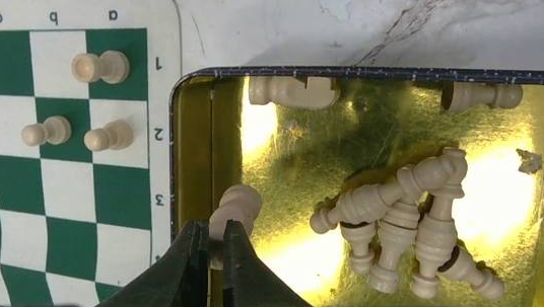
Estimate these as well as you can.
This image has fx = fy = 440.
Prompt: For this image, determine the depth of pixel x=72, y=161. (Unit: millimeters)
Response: 250

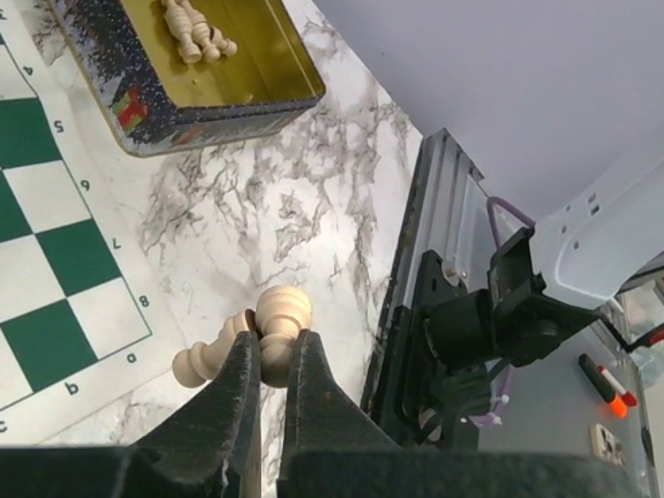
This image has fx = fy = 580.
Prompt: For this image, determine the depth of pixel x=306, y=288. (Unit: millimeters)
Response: 445

